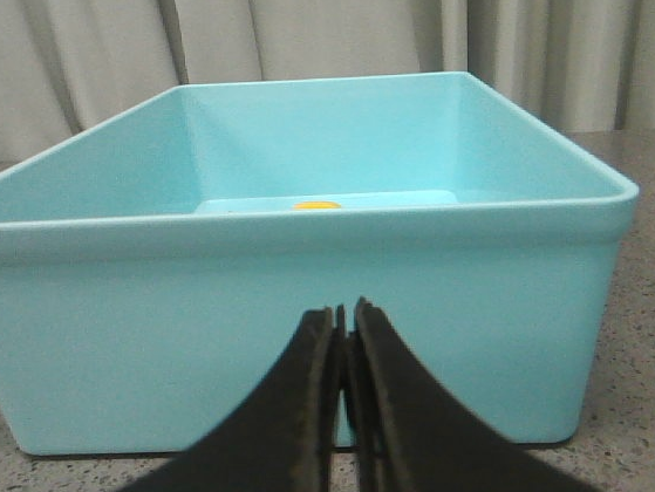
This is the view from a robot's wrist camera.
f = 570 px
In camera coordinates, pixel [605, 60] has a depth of 63 cm.
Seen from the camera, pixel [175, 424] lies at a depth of 22 cm.
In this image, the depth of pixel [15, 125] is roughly 69 cm.
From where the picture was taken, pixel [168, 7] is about 63 cm away.
